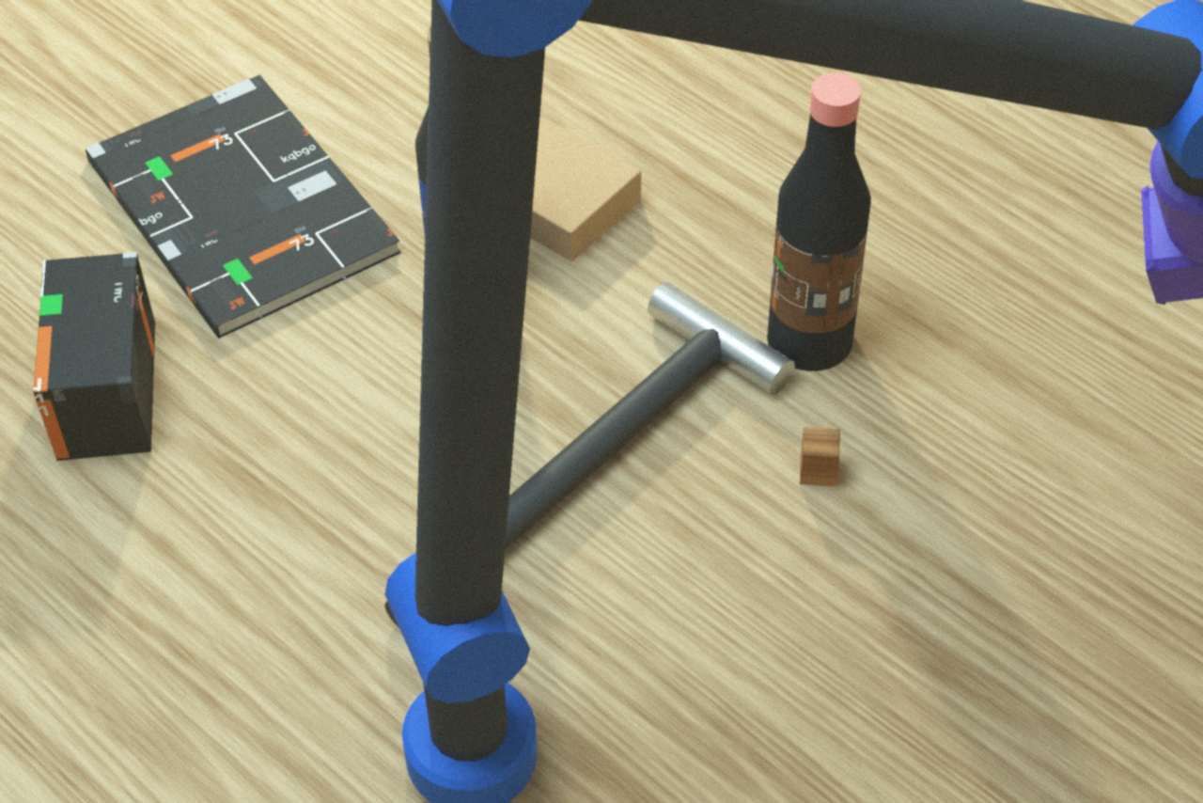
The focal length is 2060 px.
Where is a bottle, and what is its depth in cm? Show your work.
Position in the image: (820, 235)
Endpoints: (776, 217), (868, 226)
Span in pixels = √((868 - 776)² + (226 - 217)²) = 92 px
Physical span ≈ 5.9 cm
Distance from the camera = focal length × physical span / span in pixels = 2060 × 5.9 / 92 = 132.1 cm
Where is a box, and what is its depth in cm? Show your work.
Position in the image: (95, 356)
Endpoints: (93, 256), (93, 457)
Span in pixels = 457 - 256 = 201 px
Physical span ≈ 13.7 cm
Distance from the camera = focal length × physical span / span in pixels = 2060 × 13.7 / 201 = 140.4 cm
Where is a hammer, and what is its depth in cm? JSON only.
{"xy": [648, 401], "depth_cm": 137.0}
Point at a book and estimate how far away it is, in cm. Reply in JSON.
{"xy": [242, 204], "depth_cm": 150.6}
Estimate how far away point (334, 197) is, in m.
1.510
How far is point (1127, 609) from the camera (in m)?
1.290
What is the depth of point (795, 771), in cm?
121.9
